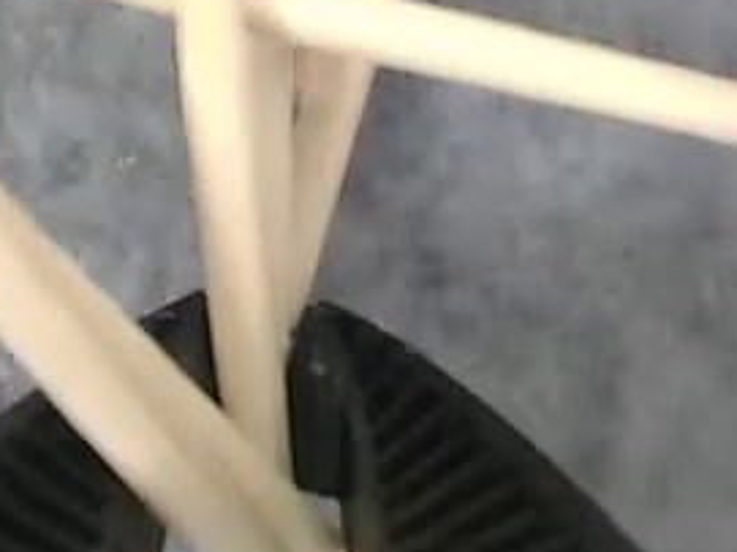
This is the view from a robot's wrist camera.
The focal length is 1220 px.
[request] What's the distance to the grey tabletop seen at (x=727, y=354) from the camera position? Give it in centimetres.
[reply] 15.1 centimetres
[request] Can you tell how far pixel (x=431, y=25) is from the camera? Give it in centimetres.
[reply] 11.7 centimetres
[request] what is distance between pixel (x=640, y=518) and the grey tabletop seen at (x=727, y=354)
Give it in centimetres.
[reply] 2.6 centimetres
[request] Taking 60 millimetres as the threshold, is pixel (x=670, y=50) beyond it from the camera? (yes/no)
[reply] Yes
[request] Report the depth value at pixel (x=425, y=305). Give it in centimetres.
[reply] 14.4 centimetres
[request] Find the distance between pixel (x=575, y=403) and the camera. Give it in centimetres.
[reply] 15.3 centimetres
